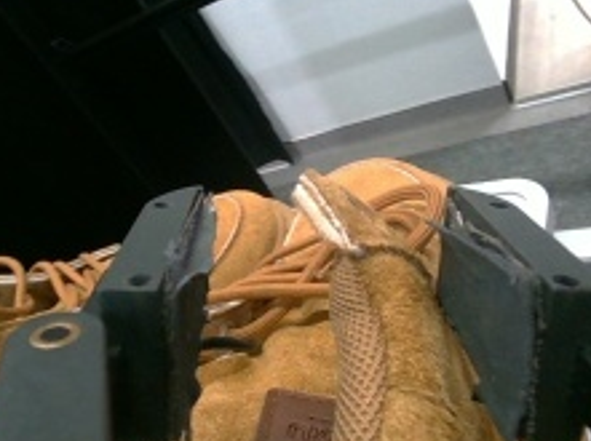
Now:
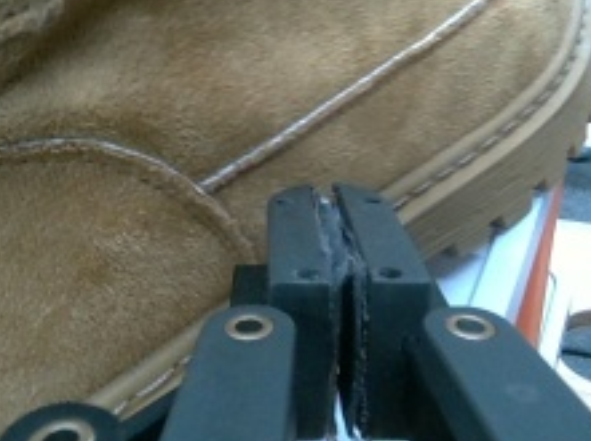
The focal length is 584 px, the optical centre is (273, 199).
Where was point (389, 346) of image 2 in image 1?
on the gripper
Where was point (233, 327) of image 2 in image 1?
on the gripper
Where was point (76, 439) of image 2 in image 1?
on the gripper
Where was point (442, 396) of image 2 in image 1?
on the gripper
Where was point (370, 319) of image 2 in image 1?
on the gripper
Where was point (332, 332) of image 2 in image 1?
on the gripper
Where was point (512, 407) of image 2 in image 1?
on the gripper
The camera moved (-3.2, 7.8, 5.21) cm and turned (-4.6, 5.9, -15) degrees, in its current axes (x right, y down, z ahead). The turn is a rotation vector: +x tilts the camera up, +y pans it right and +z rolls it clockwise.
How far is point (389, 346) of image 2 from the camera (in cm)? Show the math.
In image 1: it moves with the camera, so can't triangulate
Depth: about 7.9 cm
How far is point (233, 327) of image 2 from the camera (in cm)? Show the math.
In image 1: it moves with the camera, so can't triangulate
Depth: about 7.1 cm
